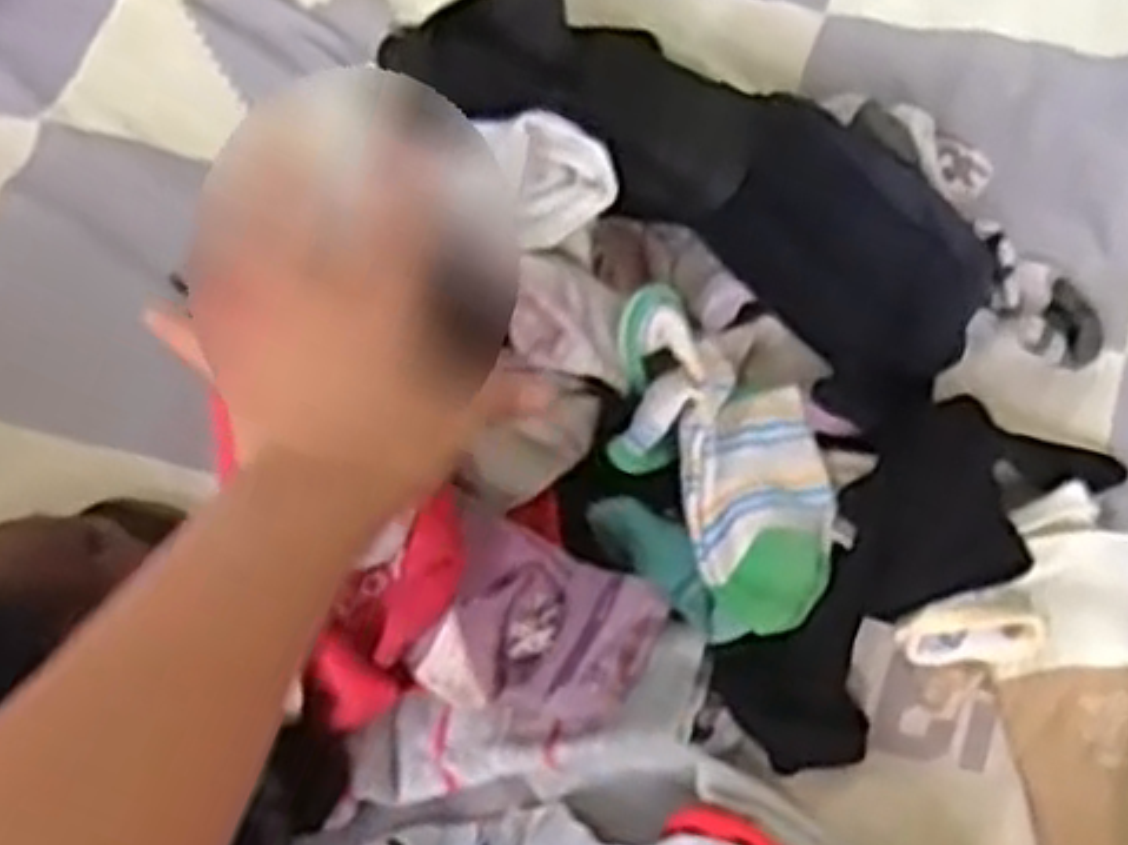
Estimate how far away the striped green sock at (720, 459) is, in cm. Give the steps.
Endpoints: (646, 285), (792, 630)
Physical size ≈ 15.4 cm
Size in the image = sqrt((792 - 646)^2 + (630 - 285)^2) = 375 px
Focal length ≈ 1460 px
Distance = focal length * physical size / size in the image = 1460 * 15.4 / 375 = 60.0 cm
